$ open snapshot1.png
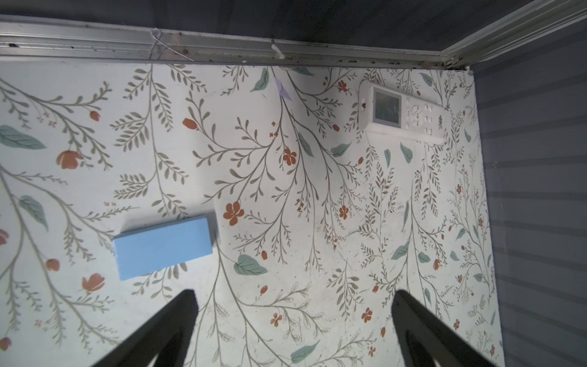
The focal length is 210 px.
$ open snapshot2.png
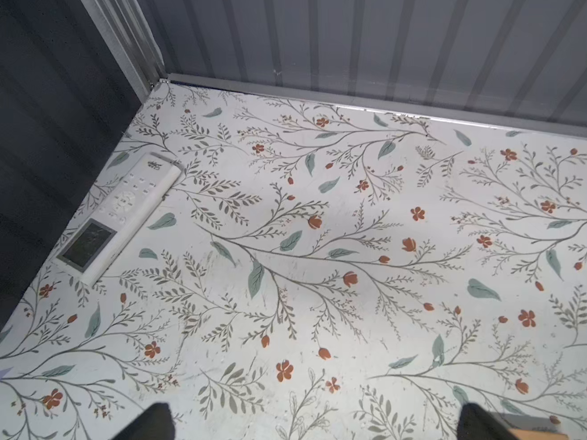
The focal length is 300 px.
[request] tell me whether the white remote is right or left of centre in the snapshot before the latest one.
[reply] right
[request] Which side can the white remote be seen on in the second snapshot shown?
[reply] left
